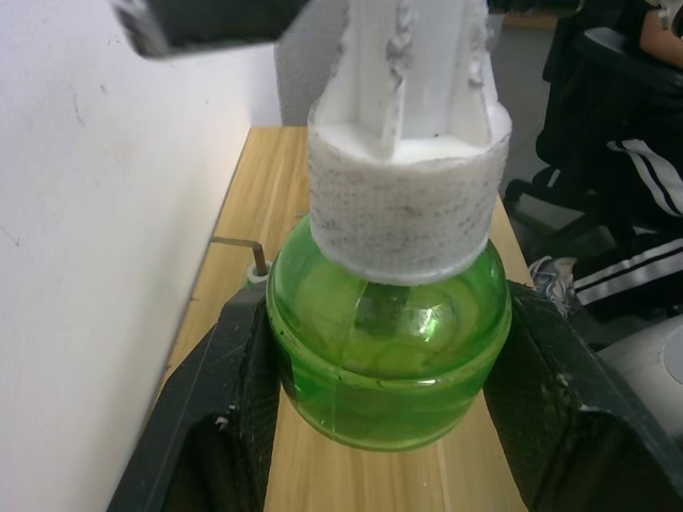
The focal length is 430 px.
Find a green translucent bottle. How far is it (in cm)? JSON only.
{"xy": [385, 365], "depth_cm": 6.2}
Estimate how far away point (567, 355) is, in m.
0.063
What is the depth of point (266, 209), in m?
0.435
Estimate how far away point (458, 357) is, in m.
0.064
